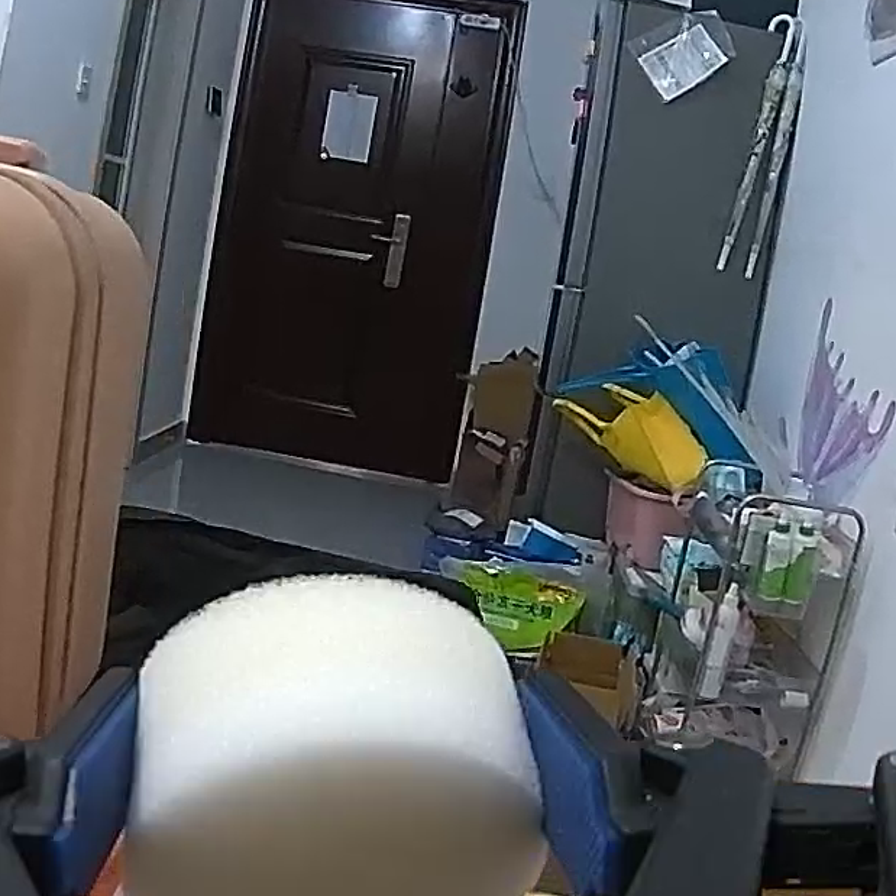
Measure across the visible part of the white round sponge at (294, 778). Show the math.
Actual size ~ 4.5 cm
Edges: (135, 778), (536, 778)
Apparent size = 536 - 135 = 401 px
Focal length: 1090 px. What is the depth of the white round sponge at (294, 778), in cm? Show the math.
Depth = focal length * actual size / apparent size = 1090 * 4.5 / 401 = 12.2 cm
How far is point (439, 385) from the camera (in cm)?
462.1
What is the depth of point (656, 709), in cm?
204.7
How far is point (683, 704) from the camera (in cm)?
191.9
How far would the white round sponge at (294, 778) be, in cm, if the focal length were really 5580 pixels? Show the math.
Depth = focal length * actual size / apparent size = 5580 * 4.5 / 401 = 62.6 cm
